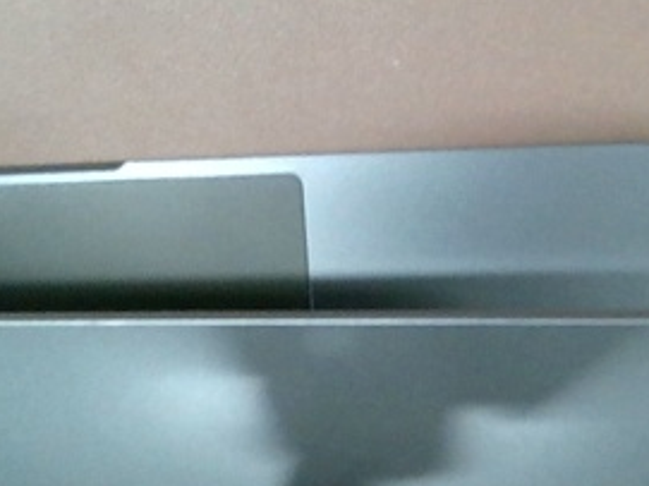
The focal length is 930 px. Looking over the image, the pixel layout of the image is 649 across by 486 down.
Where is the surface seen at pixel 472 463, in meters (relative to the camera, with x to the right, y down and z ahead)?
(0.026, 0.039, 0.160)

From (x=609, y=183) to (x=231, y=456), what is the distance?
0.100 metres

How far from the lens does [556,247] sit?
0.205 meters

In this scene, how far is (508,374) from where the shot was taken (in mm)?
155

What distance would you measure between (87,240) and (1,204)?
0.87 inches

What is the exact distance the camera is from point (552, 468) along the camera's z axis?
15.9cm

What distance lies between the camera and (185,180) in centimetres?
21.5

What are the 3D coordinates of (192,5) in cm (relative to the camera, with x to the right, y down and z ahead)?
(-3.0, -5.4, 21.3)

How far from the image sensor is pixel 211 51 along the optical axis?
21.5 centimetres

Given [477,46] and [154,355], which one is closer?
[154,355]

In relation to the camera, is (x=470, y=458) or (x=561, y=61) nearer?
(x=470, y=458)

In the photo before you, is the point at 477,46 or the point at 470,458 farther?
the point at 477,46

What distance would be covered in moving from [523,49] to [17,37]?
0.382 feet

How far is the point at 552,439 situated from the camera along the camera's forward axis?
0.515 feet

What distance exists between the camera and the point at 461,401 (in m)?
0.157

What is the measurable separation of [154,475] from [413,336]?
5.4cm

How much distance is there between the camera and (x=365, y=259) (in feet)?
0.695

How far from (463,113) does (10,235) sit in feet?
0.361

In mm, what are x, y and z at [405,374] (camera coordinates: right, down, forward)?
(14, 23, 157)

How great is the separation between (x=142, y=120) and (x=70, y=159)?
2.0 cm

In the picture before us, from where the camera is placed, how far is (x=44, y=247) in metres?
0.223
